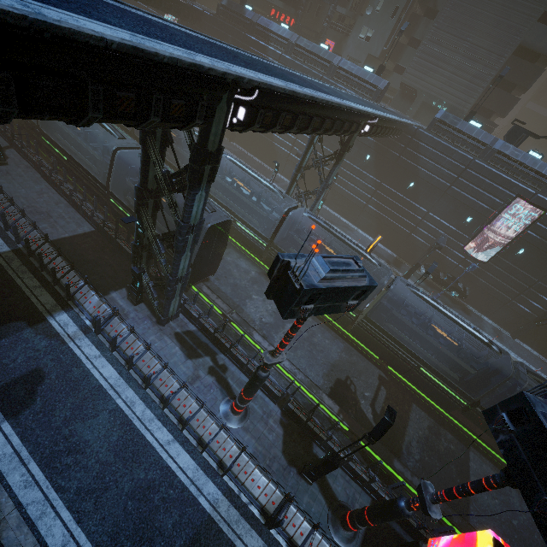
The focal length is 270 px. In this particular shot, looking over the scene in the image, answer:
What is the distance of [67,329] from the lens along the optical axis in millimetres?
12617

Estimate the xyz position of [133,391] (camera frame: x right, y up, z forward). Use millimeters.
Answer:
(-6043, -5119, 11828)

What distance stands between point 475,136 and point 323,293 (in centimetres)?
2909

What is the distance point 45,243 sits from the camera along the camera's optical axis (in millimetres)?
14602

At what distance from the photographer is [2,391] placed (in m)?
10.2

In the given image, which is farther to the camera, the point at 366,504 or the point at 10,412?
the point at 366,504

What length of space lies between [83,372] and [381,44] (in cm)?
4811

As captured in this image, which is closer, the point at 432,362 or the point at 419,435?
the point at 419,435

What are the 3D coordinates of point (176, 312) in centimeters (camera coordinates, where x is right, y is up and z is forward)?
(-521, -209, 1470)

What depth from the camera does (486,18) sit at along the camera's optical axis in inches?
1161

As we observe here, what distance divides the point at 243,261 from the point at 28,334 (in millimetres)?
14103

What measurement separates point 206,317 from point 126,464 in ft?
24.0

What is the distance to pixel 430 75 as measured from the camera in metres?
33.7

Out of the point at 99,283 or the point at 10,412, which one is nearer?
the point at 10,412

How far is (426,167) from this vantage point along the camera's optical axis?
1105 inches

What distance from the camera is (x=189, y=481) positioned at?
1038 cm

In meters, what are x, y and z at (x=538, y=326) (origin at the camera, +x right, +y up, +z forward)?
(27.10, -5.47, 28.02)

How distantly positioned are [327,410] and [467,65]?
40.6 meters

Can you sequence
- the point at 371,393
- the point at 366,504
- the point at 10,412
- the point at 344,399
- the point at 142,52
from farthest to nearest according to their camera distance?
1. the point at 371,393
2. the point at 344,399
3. the point at 366,504
4. the point at 10,412
5. the point at 142,52

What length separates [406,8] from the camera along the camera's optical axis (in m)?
34.7

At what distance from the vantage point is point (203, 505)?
1005 cm

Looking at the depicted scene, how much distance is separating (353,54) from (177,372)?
152ft

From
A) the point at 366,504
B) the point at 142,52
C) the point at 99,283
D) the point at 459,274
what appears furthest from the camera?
the point at 459,274
